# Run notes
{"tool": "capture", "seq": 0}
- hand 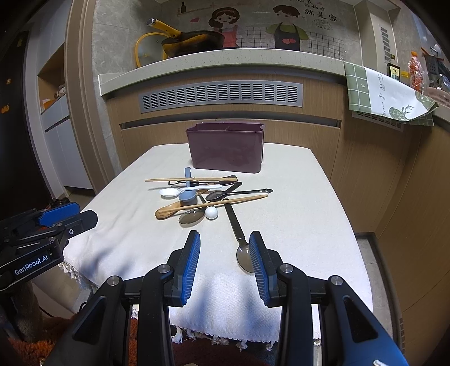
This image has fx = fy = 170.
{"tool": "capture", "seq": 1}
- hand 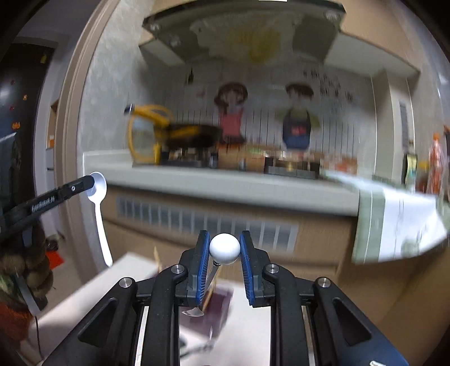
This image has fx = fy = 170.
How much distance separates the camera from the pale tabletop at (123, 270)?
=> 463 mm
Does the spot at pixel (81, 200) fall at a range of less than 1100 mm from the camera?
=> yes
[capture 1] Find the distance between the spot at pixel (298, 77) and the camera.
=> 775 mm
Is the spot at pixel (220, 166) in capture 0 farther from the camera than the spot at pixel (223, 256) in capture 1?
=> yes
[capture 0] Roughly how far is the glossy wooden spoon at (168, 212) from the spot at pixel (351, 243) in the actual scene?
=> 322 mm
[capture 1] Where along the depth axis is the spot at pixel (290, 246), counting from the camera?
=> 407 mm
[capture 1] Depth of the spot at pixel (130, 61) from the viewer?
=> 611 mm
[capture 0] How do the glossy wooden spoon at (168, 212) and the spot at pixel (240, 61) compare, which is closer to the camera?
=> the glossy wooden spoon at (168, 212)
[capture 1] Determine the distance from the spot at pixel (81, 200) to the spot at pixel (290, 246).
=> 782 mm
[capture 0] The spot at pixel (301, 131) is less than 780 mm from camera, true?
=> yes
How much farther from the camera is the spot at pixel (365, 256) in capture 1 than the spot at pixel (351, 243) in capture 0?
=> 75 mm
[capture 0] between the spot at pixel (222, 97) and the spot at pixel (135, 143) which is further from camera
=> the spot at pixel (135, 143)
